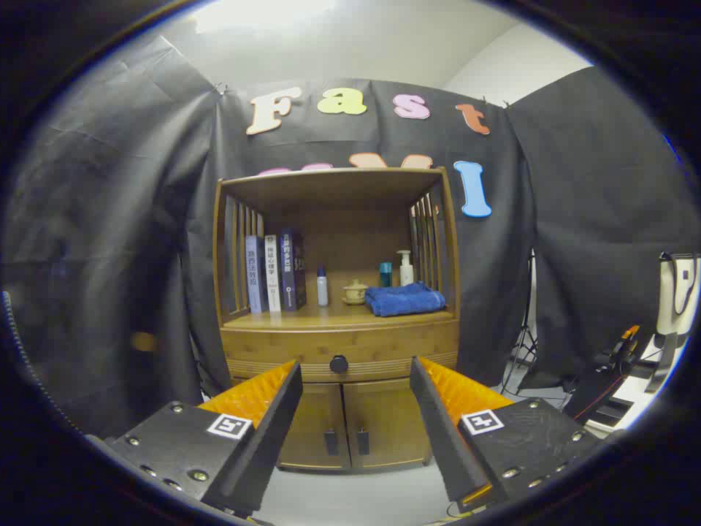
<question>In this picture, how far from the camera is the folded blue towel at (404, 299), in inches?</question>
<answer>21.5 in</answer>
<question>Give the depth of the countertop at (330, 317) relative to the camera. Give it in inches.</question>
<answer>22.8 in</answer>
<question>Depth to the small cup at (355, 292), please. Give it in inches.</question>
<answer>28.7 in</answer>
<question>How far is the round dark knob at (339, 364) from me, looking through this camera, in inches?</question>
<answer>17.1 in</answer>
